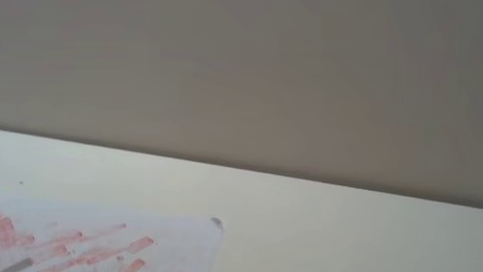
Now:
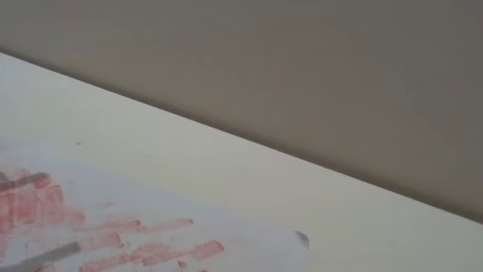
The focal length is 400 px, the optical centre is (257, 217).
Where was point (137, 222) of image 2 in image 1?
[80, 234]
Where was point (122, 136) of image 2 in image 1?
[59, 172]
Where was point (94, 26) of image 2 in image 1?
[23, 89]
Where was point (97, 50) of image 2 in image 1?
[29, 108]
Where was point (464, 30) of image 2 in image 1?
[300, 51]
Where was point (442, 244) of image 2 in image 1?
[323, 209]
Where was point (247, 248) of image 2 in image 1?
[170, 237]
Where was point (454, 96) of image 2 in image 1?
[308, 98]
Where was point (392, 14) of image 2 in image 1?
[249, 46]
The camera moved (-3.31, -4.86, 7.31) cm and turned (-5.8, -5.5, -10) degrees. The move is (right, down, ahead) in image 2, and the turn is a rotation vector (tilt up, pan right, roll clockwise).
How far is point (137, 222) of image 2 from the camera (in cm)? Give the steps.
Same point in image 1: (80, 234)
Lens distortion: small
Corrected for the turn = (80, 234) rotated by (5.8, 5.5, 10) degrees = (127, 167)
Disparity in y = 167 - 222 = -55 px
Pixels from centre = 167 - 217 = -50 px
Depth = (focal length * move down - pixels from centre * move ahead) / disparity = (400 * (-4.86) - (-50) * 7.31) / (-55) = (-1944 - (-365.5)) / (-55) = -1578.5 / (-55) = 28.7 cm
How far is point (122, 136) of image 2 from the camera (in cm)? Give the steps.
Same point in image 1: (59, 172)
Lens distortion: small
Corrected for the turn = (59, 172) rotated by (5.8, 5.5, 10) degrees = (115, 103)
Disparity in y = 103 - 136 = -33 px
Pixels from centre = 103 - 217 = -114 px
Depth = (focal length * move down - pixels from centre * move ahead) / disparity = (400 * (-4.86) - (-114) * 7.31) / (-33) = (-1944 - (-833.34)) / (-33) = -1110.66 / (-33) = 33.7 cm
